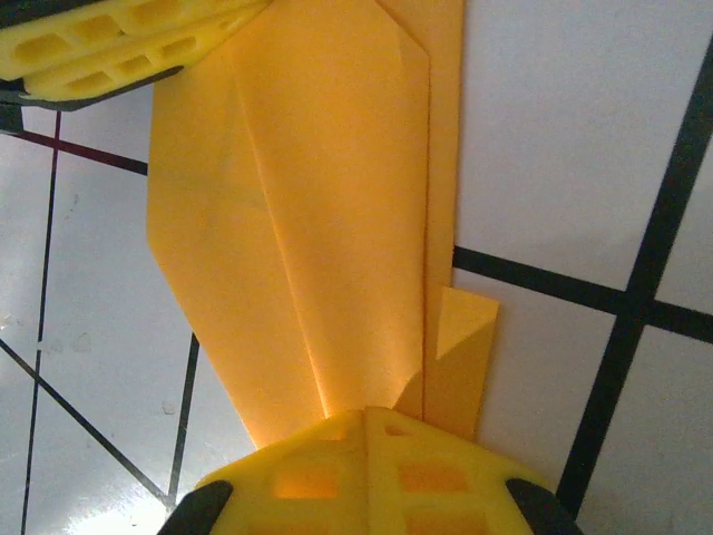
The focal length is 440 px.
- farther from lens, the point at column 455, row 127 or the point at column 109, row 275: the point at column 109, row 275
- 3D distance between the point at column 143, row 120 and the point at column 33, row 289: 104 mm
- the point at column 113, row 243 depth from viewpoint: 151 mm
- 3D dist the point at column 109, row 275 to the point at column 445, row 472: 134 mm
- range to the point at column 33, row 289: 188 mm
